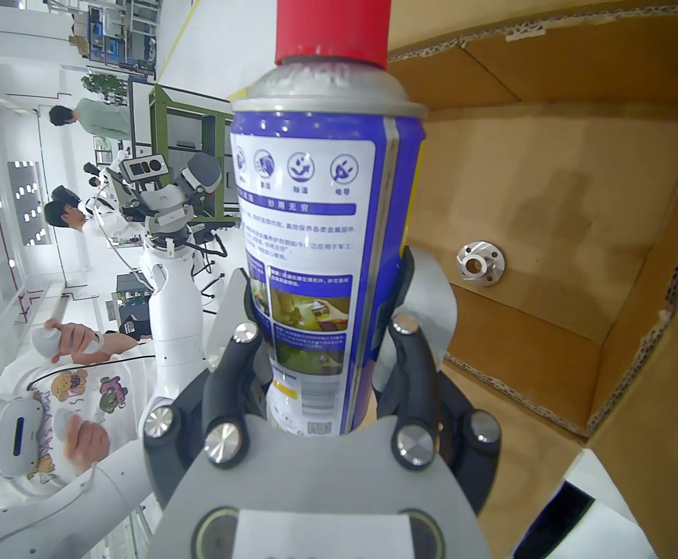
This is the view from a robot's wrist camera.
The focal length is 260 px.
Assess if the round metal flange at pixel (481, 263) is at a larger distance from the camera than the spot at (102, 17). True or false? False.
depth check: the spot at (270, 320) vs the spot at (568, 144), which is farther spot at (568, 144)
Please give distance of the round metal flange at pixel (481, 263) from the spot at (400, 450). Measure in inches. 12.4
